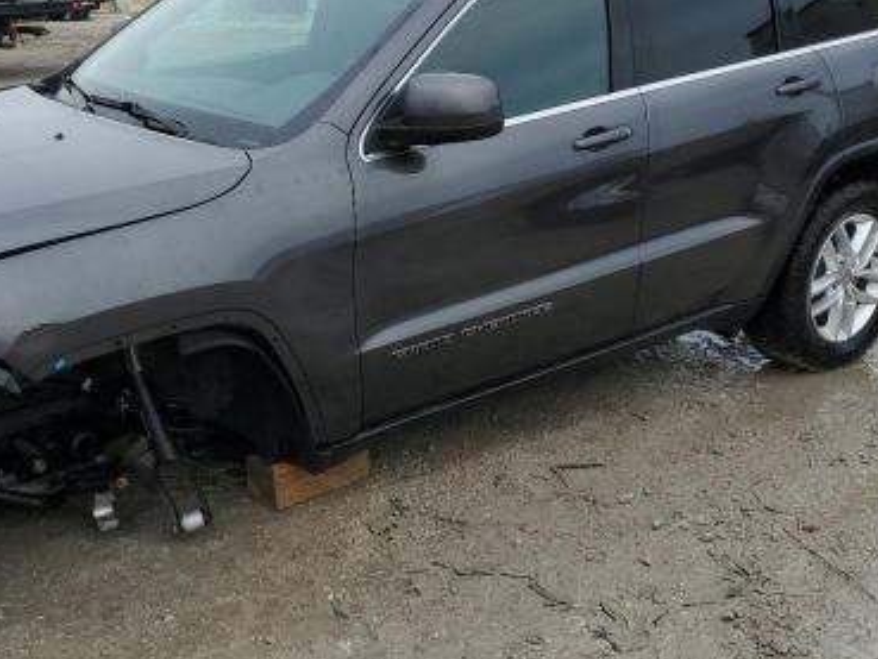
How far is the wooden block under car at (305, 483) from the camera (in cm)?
369.1
